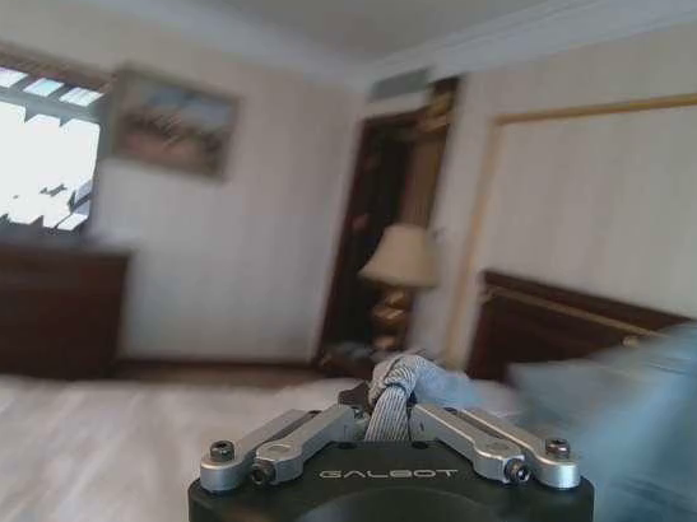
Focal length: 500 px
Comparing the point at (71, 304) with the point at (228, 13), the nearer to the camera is the point at (71, 304).
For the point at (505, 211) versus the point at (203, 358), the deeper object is the point at (203, 358).
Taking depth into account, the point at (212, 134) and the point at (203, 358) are 163 cm apart.
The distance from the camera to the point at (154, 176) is 339 cm.
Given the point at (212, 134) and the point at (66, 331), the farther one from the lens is the point at (212, 134).
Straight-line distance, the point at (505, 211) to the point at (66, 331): 251 cm.
